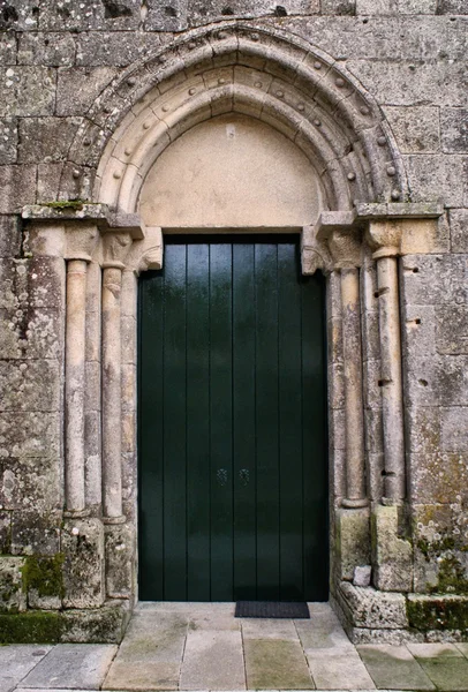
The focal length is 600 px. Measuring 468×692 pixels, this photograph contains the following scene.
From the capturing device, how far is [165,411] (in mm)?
4309

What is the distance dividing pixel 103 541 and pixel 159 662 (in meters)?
0.85

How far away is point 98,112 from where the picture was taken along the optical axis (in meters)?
3.94

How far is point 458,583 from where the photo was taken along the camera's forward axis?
3.67 m

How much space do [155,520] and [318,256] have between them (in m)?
2.22

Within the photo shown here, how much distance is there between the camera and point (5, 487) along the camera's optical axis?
3729 millimetres

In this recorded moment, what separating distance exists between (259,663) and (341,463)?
1.38 metres

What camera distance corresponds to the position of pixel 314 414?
432 centimetres

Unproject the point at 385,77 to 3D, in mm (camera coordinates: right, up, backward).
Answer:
(1010, 1786, -3977)

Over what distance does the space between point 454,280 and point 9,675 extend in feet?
11.3

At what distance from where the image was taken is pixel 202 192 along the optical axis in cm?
433

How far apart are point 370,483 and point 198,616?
1.44m

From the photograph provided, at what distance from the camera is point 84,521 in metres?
3.75

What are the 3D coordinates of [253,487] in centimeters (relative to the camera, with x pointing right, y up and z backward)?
(14, -101, -427)

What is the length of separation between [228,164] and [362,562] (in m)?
2.91

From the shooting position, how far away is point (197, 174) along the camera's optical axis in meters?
4.36

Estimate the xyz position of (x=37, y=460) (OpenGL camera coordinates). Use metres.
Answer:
(-1.23, -0.72, -3.74)

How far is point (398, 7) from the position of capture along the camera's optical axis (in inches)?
158

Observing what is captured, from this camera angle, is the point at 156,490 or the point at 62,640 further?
the point at 156,490
